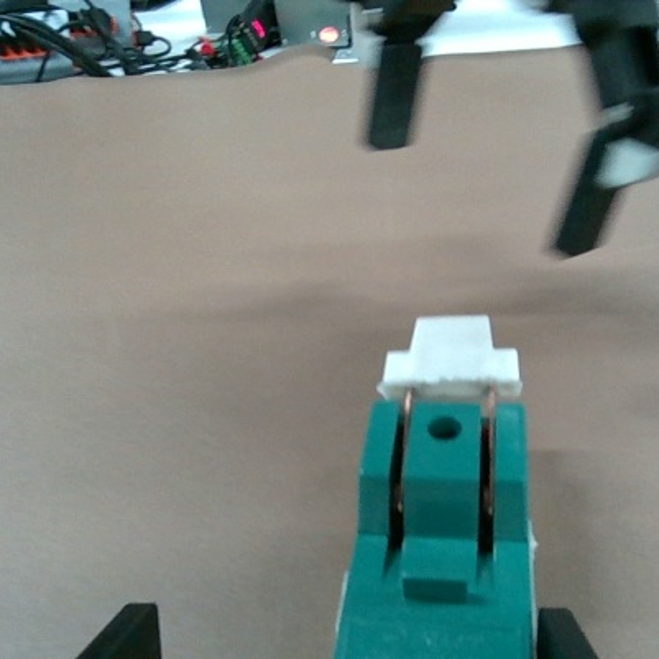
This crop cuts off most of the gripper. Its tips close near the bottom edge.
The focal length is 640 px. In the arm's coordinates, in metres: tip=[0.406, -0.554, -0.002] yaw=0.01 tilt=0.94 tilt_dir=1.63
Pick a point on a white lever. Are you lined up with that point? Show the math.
White lever: at (454, 352)
Spot straight below the gripper: (346, 642)
Error right in the image ≈ 0.034 m
Error up in the image ≈ 0.065 m
Image right, in the arm's axes = (cos(yaw), sin(yaw)) = (cos(0.01), sin(0.01)) = (1.000, 0.010)
Image up, in the arm's axes = (-sin(yaw), cos(yaw)) = (-0.010, 1.000)
Move = error right × image right + error up × image up = 0.034 × (1.000, 0.010) + 0.065 × (-0.010, 1.000) = (0.033, 0.065) m
Goal = tip + move = (0.406, -0.554) + (0.033, 0.065) = (0.439, -0.489) m
Length of the move = √(0.033² + 0.065²) = 0.073 m
Lined up (within 0.02 m)? 0.073 ≥ 0.02, so no
